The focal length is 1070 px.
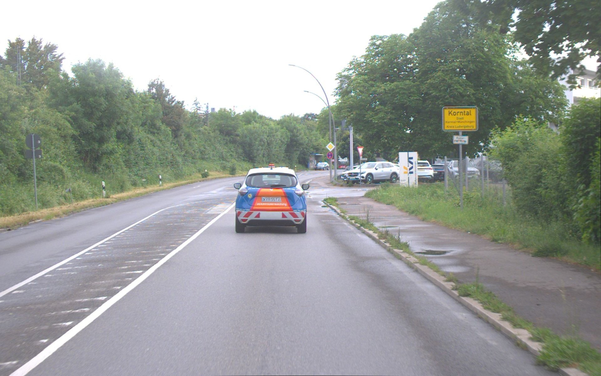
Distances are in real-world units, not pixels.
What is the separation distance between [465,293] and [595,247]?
21.3ft

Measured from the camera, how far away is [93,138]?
69.5 meters

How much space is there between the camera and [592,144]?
1992cm

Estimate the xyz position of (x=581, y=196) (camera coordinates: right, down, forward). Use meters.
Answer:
(5.66, 0.25, 21.45)

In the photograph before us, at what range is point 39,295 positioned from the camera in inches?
524

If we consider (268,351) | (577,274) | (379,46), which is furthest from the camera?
(379,46)

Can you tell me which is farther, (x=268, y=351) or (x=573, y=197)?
(x=573, y=197)

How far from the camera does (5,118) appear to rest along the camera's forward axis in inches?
2023

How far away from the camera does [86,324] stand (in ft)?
34.6

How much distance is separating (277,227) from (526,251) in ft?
24.6

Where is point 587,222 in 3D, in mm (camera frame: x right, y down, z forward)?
(5584, 742, 20703)

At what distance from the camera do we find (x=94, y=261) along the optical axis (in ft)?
59.4

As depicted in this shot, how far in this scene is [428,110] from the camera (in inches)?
2205

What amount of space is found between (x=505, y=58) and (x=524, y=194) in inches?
1129

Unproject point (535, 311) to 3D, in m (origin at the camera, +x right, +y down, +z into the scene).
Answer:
(2.48, 1.33, 11.23)

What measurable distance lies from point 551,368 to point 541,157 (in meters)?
16.7

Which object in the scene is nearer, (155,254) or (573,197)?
(155,254)

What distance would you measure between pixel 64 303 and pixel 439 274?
211 inches

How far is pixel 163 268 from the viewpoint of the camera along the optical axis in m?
16.7

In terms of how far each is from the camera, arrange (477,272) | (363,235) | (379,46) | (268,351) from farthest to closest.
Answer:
(379,46)
(363,235)
(477,272)
(268,351)

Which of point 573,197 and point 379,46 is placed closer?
point 573,197

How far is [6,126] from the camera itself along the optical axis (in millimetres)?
51751

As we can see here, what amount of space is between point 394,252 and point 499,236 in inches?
123
